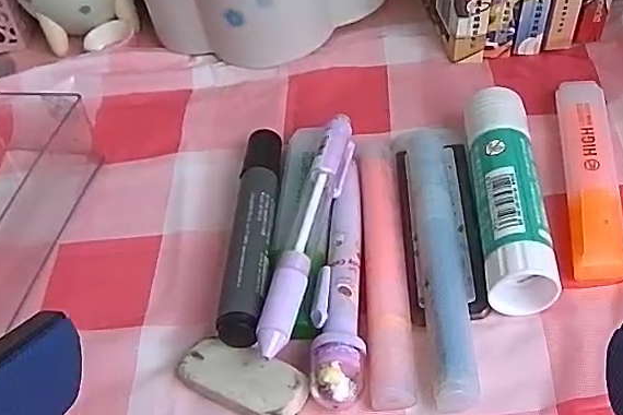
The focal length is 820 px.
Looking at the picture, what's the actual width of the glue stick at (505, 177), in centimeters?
2.7 centimeters
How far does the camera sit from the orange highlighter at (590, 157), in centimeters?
36.2 centimeters
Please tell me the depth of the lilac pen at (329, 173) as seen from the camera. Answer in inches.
14.6 inches
